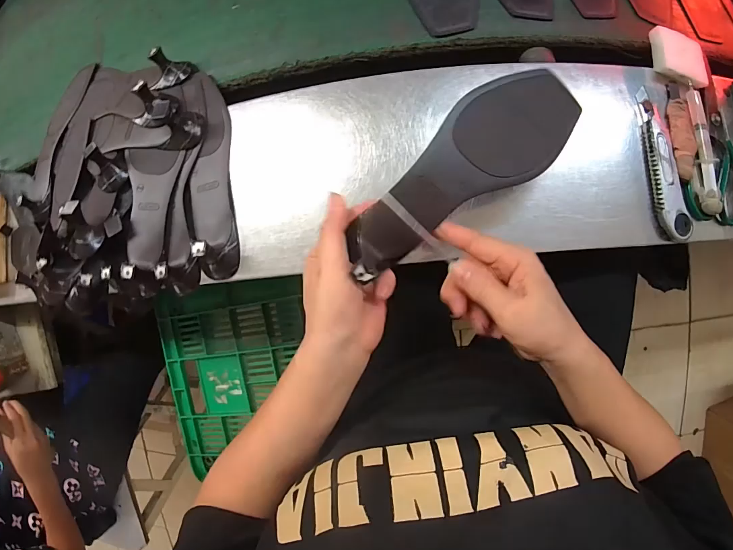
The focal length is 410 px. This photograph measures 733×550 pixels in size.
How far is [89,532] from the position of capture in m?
0.639

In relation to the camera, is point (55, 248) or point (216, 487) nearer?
point (216, 487)

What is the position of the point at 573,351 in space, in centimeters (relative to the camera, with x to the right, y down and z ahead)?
(15.7, 5.6, 28.1)

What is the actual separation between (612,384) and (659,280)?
0.524 m

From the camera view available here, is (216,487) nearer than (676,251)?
Yes

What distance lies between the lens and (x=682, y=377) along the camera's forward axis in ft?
3.582

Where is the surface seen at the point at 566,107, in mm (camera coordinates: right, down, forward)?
(175, -145, 307)

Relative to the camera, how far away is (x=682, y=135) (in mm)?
322

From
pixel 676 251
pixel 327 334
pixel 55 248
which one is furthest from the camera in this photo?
pixel 676 251

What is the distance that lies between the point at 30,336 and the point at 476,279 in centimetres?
85.6

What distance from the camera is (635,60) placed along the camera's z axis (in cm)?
36.2

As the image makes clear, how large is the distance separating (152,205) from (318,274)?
0.231m

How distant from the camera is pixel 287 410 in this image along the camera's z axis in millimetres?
314

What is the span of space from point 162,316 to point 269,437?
1.578 ft

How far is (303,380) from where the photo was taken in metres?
0.310

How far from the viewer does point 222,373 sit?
68.0 centimetres

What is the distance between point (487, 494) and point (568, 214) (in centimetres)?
27.3

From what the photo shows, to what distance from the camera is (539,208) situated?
0.371m

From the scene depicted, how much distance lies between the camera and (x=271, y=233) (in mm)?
413

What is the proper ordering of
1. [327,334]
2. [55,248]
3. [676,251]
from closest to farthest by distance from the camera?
[327,334] → [55,248] → [676,251]

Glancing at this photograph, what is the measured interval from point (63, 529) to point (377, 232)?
688 millimetres

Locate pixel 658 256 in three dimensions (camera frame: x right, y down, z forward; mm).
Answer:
(537, -37, 619)
